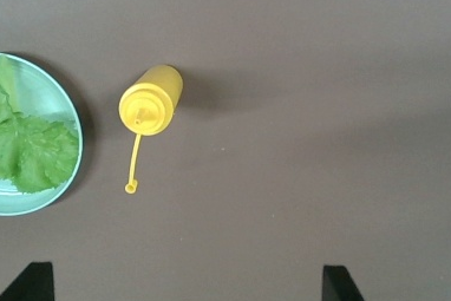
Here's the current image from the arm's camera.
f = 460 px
### Does the claw lie to the left of the yellow squeeze bottle at column 150, row 100 here?
1) No 2) Yes
1

### From the camera's perspective, does the hand sit right or left of the lettuce leaf at column 28, row 151?
1) left 2) right
2

### From what you can see on screen, is the lettuce leaf at column 28, row 151 up or down from the yellow squeeze bottle at column 150, row 100?
1) down 2) up
1

